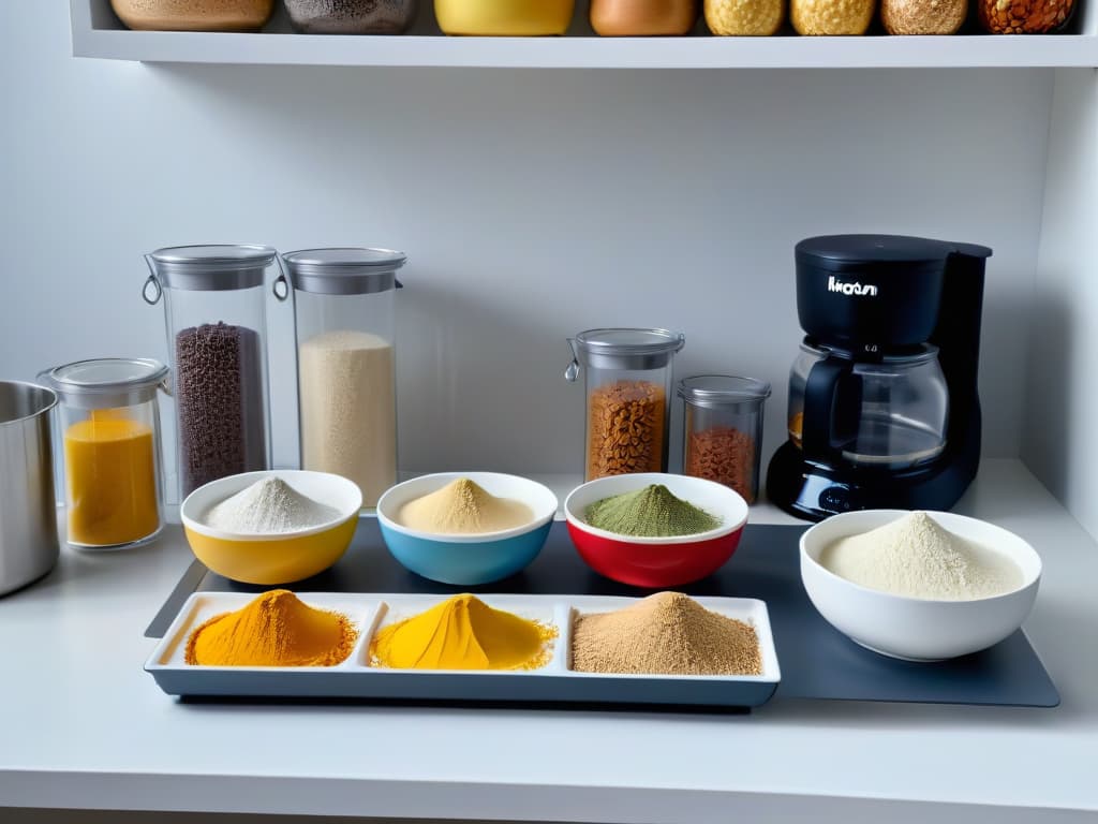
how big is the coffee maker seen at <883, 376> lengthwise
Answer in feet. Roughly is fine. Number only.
1
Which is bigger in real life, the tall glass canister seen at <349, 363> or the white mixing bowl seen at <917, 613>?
tall glass canister
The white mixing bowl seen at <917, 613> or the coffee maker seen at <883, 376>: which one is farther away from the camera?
coffee maker
